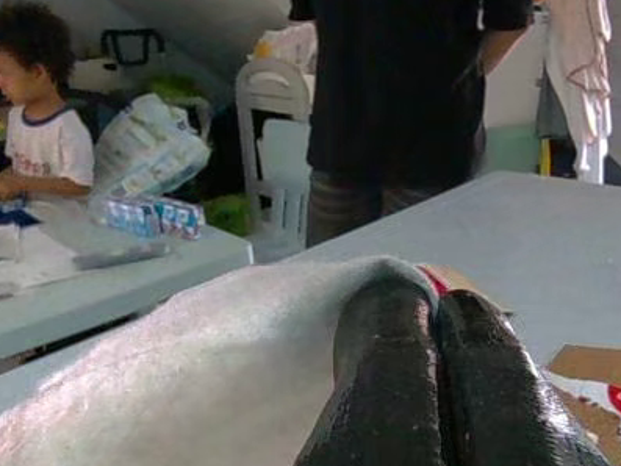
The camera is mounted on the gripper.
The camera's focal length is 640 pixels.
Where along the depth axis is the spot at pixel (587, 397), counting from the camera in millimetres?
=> 308mm
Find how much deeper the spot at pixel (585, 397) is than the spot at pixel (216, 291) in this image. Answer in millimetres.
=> 199mm
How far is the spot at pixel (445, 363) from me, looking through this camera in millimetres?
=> 73mm
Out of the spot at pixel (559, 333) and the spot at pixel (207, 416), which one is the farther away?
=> the spot at pixel (559, 333)
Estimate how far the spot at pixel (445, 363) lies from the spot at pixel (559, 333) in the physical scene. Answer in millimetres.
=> 369mm
